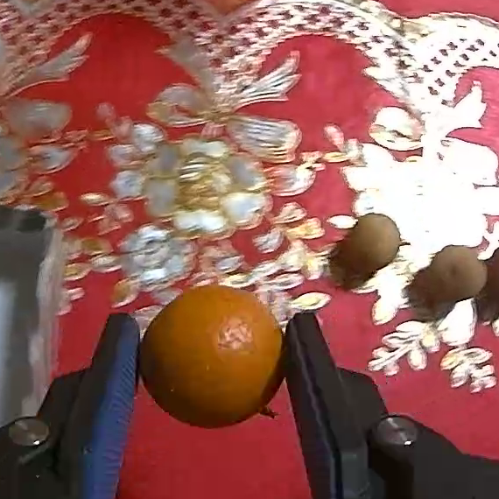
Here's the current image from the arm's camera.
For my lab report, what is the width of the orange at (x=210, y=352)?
1.2 in
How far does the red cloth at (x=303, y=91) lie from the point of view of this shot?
10.1 in
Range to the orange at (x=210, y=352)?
4.1 in
